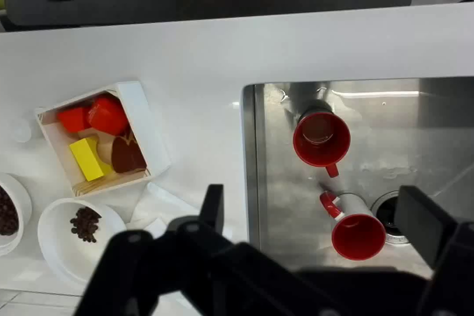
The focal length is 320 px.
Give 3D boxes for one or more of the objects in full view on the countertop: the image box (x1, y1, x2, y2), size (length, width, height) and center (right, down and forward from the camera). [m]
- white wooden box: [36, 81, 170, 197], [0.141, 0.135, 0.061], [-0.183, -0.026, 0.469] m

